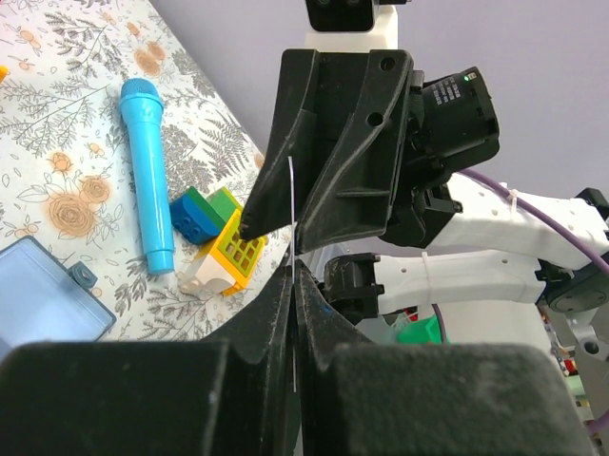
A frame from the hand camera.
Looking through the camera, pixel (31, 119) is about 35.1cm away.
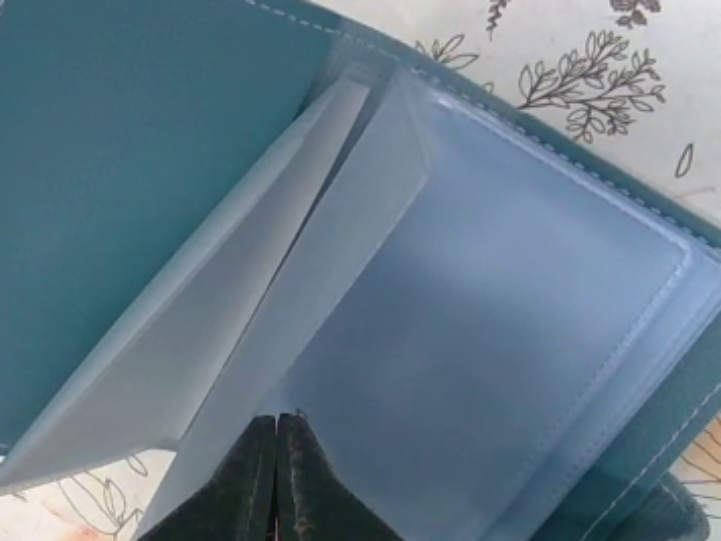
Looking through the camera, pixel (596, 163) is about 14.6cm away.
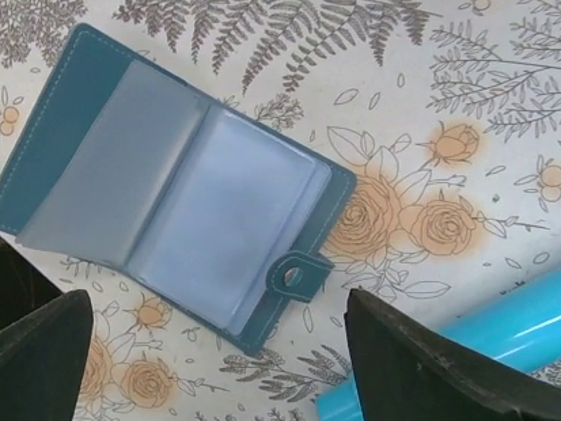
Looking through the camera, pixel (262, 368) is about 27.1cm away.
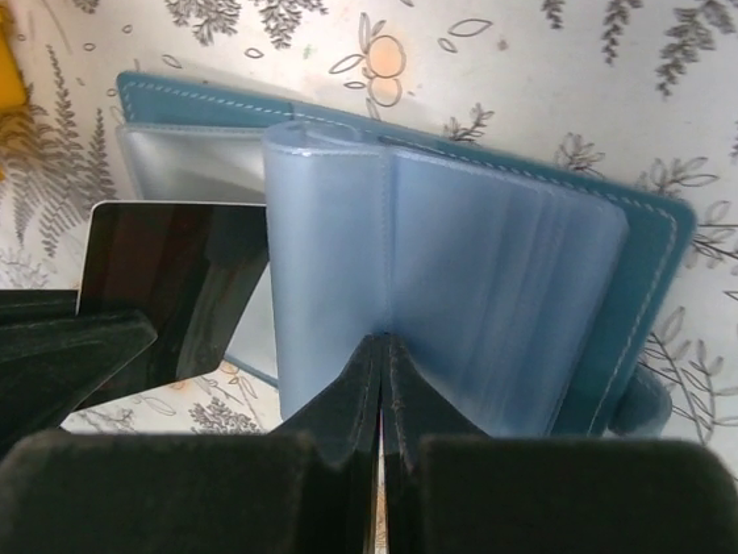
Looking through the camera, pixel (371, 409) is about 9.1cm away.
